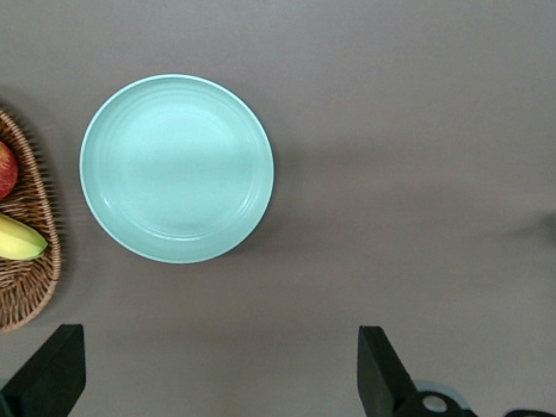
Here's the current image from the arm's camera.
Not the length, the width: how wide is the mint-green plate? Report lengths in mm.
197
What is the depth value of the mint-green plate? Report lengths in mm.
492
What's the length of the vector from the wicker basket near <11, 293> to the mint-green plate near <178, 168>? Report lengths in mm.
240
